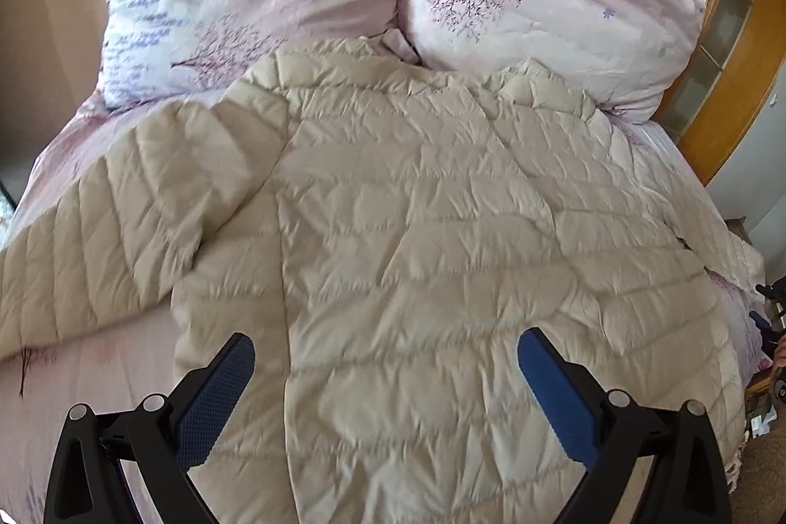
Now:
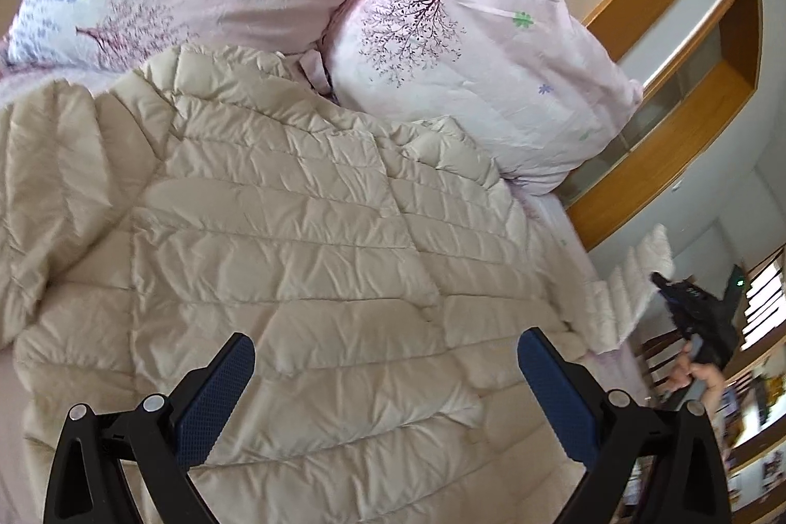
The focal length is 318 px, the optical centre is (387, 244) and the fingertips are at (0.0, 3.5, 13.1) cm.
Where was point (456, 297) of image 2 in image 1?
[567, 213]
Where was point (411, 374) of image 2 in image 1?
[530, 276]
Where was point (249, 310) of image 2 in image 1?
[383, 234]
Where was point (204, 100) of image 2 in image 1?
[310, 88]
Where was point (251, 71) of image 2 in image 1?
[343, 56]
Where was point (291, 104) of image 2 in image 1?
[387, 75]
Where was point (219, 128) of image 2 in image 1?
[330, 106]
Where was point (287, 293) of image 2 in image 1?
[414, 218]
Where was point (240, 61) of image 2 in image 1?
[331, 51]
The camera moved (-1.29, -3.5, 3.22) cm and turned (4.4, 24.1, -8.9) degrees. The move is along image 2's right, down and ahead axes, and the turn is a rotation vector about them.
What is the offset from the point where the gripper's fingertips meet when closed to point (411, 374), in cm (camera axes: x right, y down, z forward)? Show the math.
Same point in image 1: (530, 276)
Lens distortion: too large to triangulate
Depth by eye ≈ 18.6 cm
Right of the camera ≈ 1.5 cm
Down from the camera ≈ 8.1 cm
Offset = (right, down, depth) − fingertips = (1.5, 8.1, 18.6) − (0.0, 3.5, 13.1) = (1.5, 4.6, 5.5) cm
Between the fingers? no
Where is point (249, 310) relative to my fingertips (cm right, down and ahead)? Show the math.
Same point in image 1: (383, 234)
Lens distortion: too large to triangulate
Depth by eye ≈ 15.9 cm
Right of the camera ≈ -7.5 cm
Down from the camera ≈ 3.6 cm
Offset = (right, down, depth) − fingertips = (-7.5, 3.6, 15.9) − (0.0, 3.5, 13.1) = (-7.5, 0.1, 2.8) cm
Between the fingers? no
